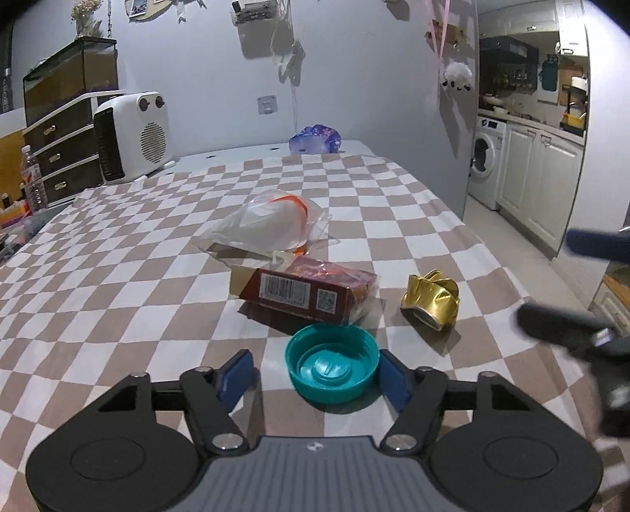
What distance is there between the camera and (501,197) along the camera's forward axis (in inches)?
83.34

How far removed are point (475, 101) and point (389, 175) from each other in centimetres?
63.6

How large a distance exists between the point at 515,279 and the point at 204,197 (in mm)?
429

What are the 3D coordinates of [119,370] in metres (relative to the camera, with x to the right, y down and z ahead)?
(-0.133, 0.056, 0.164)

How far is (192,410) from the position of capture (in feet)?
0.247

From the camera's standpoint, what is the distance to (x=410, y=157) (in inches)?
33.53

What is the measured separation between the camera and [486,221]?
2.119m

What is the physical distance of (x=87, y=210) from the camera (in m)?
0.449

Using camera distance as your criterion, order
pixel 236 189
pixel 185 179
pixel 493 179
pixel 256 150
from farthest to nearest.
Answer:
pixel 493 179
pixel 256 150
pixel 185 179
pixel 236 189

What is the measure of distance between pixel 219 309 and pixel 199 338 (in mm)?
31

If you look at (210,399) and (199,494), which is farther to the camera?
(210,399)

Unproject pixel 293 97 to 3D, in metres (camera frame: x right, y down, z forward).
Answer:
(-0.062, -0.564, 0.739)

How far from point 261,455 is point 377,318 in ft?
0.496

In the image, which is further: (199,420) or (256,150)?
(256,150)

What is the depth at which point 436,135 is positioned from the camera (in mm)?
803

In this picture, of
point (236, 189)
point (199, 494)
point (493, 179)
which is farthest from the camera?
point (493, 179)

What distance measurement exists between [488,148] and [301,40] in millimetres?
2244

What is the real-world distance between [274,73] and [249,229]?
72.5 cm

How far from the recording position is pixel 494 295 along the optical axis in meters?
0.205

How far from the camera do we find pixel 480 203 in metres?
2.444

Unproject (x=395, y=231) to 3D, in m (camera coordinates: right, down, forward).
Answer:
(0.086, -0.060, 0.299)

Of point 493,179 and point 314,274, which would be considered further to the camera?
point 493,179

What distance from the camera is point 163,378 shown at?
0.160 metres
